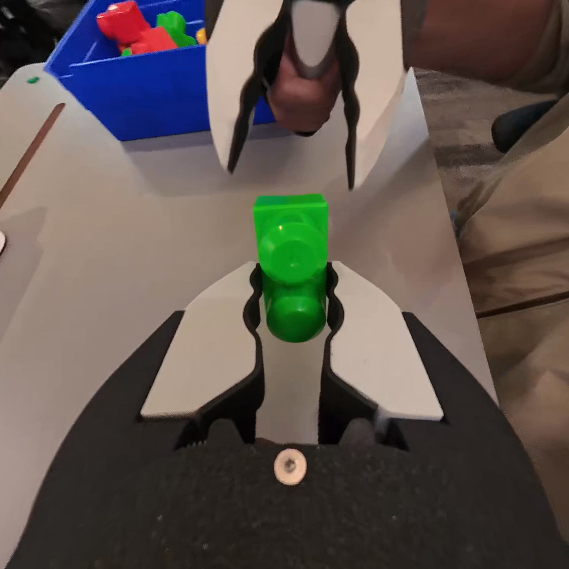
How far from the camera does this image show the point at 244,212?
31.2 centimetres

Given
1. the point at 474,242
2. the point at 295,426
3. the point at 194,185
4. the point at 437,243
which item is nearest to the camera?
the point at 295,426

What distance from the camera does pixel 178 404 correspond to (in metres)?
0.065

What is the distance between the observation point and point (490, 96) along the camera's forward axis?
133.2 cm

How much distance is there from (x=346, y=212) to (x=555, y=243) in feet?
0.632

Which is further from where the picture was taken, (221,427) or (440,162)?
(440,162)

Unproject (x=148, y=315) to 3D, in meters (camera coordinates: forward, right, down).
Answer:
(0.276, -0.139, 0.031)

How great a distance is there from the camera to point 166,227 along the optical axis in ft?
1.056

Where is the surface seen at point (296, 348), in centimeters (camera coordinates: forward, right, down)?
(23.7, 1.1, 5.7)

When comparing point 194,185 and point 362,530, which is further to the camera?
point 194,185

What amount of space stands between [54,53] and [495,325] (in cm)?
60.4

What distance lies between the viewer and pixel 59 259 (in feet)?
1.074

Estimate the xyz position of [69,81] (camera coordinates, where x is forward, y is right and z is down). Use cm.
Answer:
(32.2, -25.4, -24.1)

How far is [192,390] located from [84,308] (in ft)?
0.965

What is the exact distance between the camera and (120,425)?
61mm

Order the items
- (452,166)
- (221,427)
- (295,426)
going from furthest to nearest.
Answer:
(452,166), (295,426), (221,427)

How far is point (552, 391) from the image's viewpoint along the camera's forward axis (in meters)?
0.204

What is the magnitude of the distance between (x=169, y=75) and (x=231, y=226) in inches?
7.57

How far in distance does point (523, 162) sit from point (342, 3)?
225 millimetres

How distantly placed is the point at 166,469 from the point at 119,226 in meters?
0.355

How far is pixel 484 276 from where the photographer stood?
0.290m

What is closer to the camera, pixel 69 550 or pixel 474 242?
pixel 69 550

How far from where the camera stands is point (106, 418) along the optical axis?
0.205 ft
